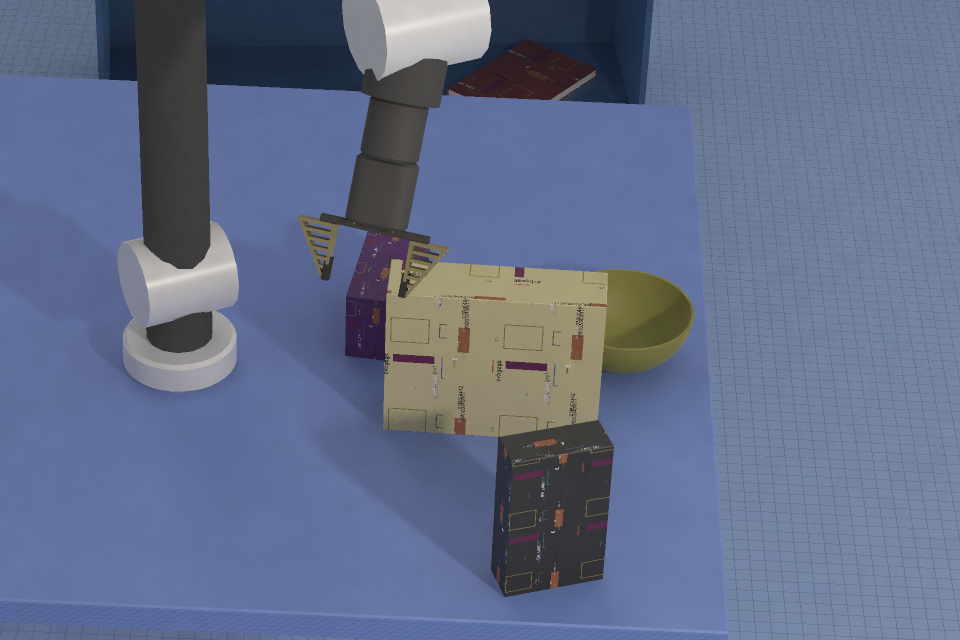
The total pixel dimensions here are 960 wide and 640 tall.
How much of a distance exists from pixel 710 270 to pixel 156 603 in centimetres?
178.0

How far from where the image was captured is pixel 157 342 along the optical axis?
2.915 m

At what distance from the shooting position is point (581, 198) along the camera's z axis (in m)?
3.243

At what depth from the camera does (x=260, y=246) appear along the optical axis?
3.138 m

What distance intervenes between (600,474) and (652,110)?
0.876 m

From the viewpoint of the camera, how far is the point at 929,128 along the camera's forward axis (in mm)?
4634

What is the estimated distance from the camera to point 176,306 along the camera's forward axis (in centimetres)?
286.4

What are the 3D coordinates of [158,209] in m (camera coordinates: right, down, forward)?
(-0.317, -0.109, 2.816)

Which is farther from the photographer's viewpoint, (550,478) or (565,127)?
(565,127)

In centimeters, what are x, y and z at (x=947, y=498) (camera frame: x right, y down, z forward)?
(63.1, 24.1, 385.6)

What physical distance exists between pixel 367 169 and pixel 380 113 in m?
0.050

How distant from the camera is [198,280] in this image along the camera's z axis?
2.861 meters

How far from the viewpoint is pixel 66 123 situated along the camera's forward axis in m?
3.329

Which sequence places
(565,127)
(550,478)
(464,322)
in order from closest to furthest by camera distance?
(550,478) < (464,322) < (565,127)

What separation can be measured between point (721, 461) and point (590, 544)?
1248mm

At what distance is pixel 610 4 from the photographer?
4757 millimetres

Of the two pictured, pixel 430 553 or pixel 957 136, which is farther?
pixel 957 136
